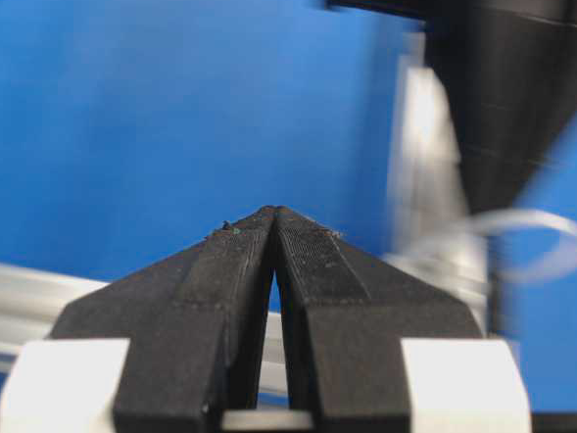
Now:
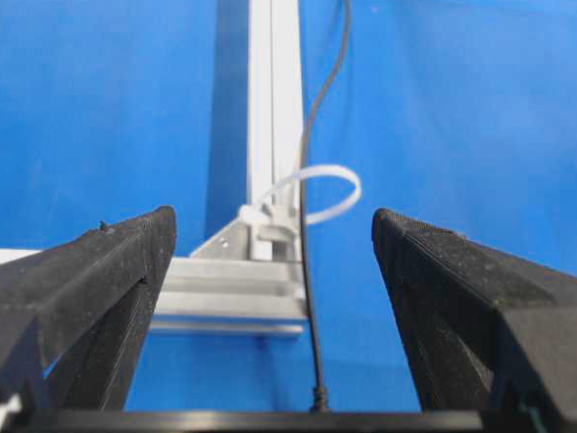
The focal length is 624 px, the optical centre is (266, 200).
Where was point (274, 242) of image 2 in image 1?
hidden
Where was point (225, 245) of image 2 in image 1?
hidden
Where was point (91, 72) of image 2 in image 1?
[196, 71]
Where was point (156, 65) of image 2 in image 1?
[274, 69]
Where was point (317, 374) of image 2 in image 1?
out of view
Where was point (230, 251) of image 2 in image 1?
hidden
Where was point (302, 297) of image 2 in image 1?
hidden
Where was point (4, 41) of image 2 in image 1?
[99, 30]
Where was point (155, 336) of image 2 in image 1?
hidden
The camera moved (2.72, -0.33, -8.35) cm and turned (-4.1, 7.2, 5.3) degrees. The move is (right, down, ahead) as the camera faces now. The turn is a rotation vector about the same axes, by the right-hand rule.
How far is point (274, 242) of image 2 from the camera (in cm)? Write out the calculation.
Same point in image 1: hidden, so can't triangulate
Depth ≈ 31.1 cm
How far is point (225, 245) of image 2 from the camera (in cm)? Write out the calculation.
Same point in image 1: hidden, so can't triangulate
Depth ≈ 31.0 cm
